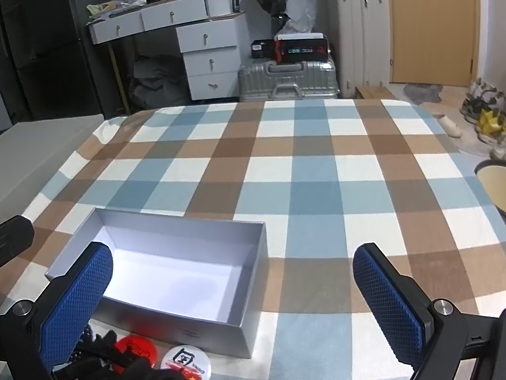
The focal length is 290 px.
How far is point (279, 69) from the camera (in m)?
1.26
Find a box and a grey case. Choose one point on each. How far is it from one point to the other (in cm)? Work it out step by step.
Box: at (189, 281), depth ≈ 26.2 cm
Grey case: at (262, 81), depth ≈ 131.5 cm
Difference across the image ≈ 51.7 cm
Depth difference = 131.5 - 26.2 = 105.3 cm
Total distance = sqrt(difference across the image^2 + depth difference^2) = sqrt(51.7^2 + 105.3^2) = 117.3 cm
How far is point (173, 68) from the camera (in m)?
1.82
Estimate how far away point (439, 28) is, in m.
1.49
